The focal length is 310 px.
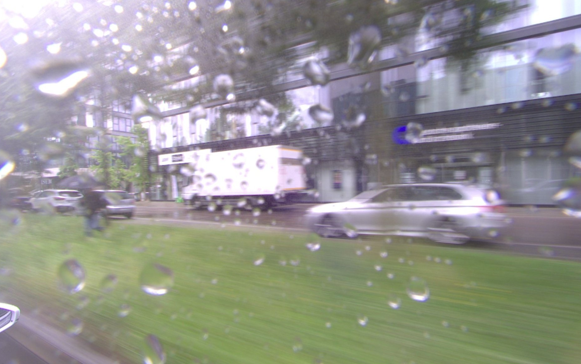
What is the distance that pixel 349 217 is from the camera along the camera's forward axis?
8.07 m

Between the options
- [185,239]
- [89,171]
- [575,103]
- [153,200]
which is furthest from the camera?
[89,171]

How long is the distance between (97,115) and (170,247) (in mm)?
7489

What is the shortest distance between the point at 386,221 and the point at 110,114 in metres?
9.97

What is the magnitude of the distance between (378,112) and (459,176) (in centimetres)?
1353

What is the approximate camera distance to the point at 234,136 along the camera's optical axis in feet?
83.7

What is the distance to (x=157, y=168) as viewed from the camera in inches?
1187

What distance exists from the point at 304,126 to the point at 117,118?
53.4 feet

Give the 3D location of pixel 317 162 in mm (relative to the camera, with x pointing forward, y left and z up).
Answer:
(20715, -1814, 1247)

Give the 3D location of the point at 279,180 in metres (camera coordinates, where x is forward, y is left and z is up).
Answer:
(16.38, 0.60, 0.07)

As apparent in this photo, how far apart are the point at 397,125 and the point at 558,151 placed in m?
7.51

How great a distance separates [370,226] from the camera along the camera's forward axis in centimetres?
779

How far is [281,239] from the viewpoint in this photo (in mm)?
6631

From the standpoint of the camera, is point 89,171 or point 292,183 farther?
point 89,171

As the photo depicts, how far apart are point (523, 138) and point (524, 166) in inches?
51.1

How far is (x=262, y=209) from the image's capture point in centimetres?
1843

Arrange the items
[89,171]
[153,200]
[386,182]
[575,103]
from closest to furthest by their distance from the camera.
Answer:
[386,182] → [575,103] → [153,200] → [89,171]

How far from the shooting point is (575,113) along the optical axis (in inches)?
561

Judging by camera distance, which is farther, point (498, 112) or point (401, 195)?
point (498, 112)

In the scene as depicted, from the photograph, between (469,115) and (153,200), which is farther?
(153,200)

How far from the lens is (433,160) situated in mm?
17251

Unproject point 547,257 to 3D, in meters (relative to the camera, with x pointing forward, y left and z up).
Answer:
(5.43, -4.58, -1.29)

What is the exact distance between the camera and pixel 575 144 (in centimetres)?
1399
